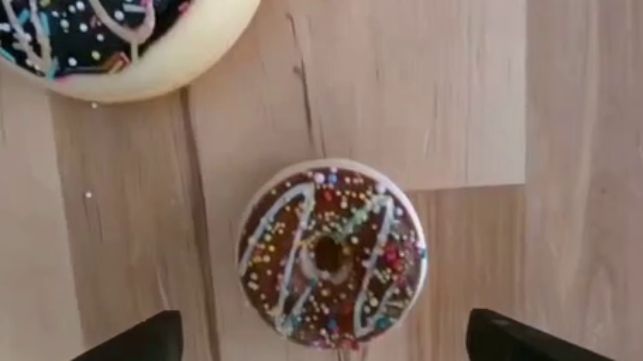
**Question:** To put a marker next to the larger dark-iced donut seen at <105, 35> on the side farthest from the small brown sprinkled donut seen at <332, 254>, should it go on the left or right of the larger dark-iced donut seen at <105, 35> in the photo?
**Answer:** left

**Question:** Gripper's trailing side when heading for the larger dark-iced donut seen at <105, 35>, camera view: right or left?
**Answer:** right

